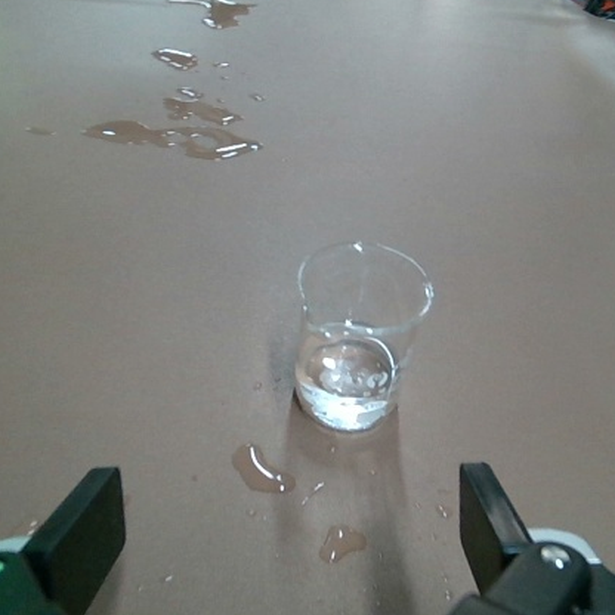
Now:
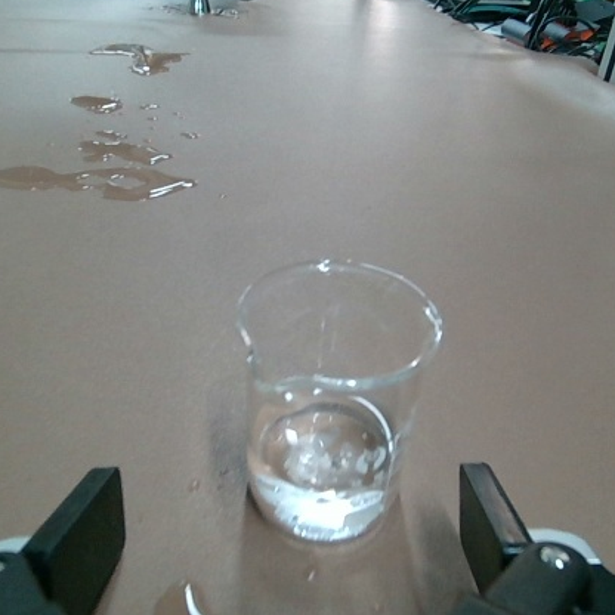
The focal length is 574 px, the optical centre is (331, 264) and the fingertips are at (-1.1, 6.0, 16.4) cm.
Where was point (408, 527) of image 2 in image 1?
[401, 428]
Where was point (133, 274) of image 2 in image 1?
[212, 225]
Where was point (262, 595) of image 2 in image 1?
[299, 457]
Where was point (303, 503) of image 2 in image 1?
[331, 404]
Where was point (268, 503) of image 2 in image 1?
[307, 402]
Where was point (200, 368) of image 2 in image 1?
[263, 305]
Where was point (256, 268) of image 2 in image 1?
[308, 228]
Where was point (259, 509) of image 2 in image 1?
[300, 405]
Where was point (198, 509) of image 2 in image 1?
[260, 401]
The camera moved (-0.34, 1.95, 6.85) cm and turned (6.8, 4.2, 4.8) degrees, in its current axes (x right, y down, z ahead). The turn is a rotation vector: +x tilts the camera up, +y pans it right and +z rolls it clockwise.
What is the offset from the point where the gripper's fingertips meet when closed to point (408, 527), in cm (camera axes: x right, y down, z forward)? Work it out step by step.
Same point in image 1: (401, 428)
Lens distortion: small
Without the rotation = (401, 428) rotated by (-6.8, -4.2, -4.8) degrees = (377, 498)
Parallax in x = 377 - 408 = -31 px
Pixels from centre = 377 - 331 = 46 px
Depth = (focal length × move right - pixels from centre × move ahead) / parallax = (574 × (-0.34) - 46 × 6.85) / (-31) = (-195.16 - 315.1) / (-31) = -510.26 / (-31) = 16.5 cm
Right of the camera = (x - centre x) × depth / focal length = (408 - 331) × 16.5 / 574 = 2.2 cm
Down from the camera = (y - centre y) × depth / focal length = (527 - 264) × 16.5 / 574 = 7.6 cm
Offset = (right, down, depth) - fingertips = (2.2, 7.6, 16.5) - (-1.1, 6.0, 16.4) = (3.3, 1.6, 0.1) cm
Between the fingers? maybe
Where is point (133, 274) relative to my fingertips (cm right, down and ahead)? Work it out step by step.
Same point in image 1: (212, 225)
Lens distortion: small
Without the rotation = (212, 225) rotated by (-6.8, -4.2, -4.8) degrees = (167, 305)
Parallax in x = 167 - 133 = 34 px
Pixels from centre = 167 - 331 = -164 px
Depth = (focal length × move right - pixels from centre × move ahead) / parallax = (574 × (-0.34) - (-164) × 6.85) / 34 = (-195.16 - (-1123.4)) / 34 = 928.24 / 34 = 27.3 cm
Right of the camera = (x - centre x) × depth / focal length = (133 - 331) × 27.3 / 574 = -9.4 cm
Down from the camera = (y - centre y) × depth / focal length = (274 - 264) × 27.3 / 574 = 0.5 cm
Offset = (right, down, depth) - fingertips = (-9.4, 0.5, 27.3) - (-1.1, 6.0, 16.4) = (-8.3, -5.5, 10.9) cm
Between the fingers? no
